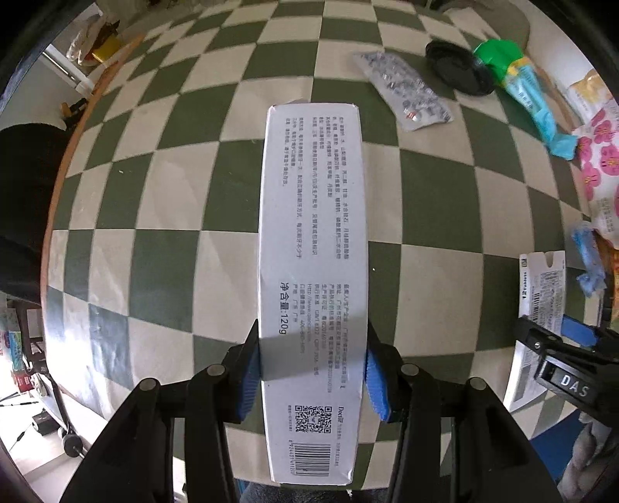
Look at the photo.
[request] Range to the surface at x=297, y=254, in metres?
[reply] ~0.100 m
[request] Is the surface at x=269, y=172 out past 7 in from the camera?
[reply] No
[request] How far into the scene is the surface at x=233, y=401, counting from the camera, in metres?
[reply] ~0.066 m
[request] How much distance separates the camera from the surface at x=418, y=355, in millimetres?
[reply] ~151 mm
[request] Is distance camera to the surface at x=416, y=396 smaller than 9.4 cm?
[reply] Yes
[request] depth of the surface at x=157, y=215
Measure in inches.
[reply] ~6.6 in
